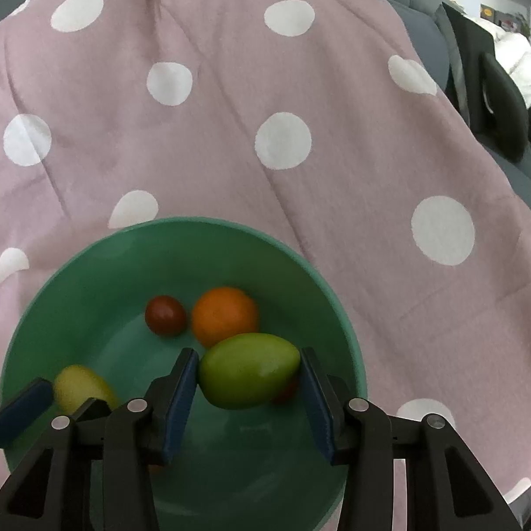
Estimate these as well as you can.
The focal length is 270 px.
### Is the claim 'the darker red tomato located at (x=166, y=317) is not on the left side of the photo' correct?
no

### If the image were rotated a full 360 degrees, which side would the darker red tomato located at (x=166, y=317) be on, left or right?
left

